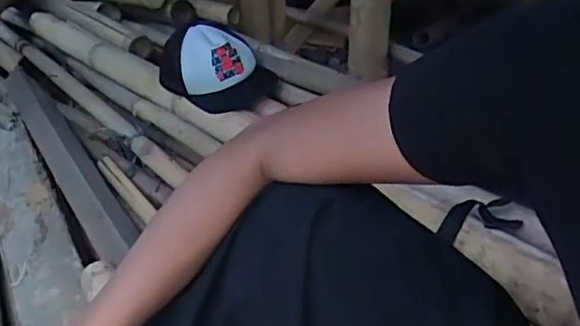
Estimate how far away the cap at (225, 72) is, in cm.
109.6
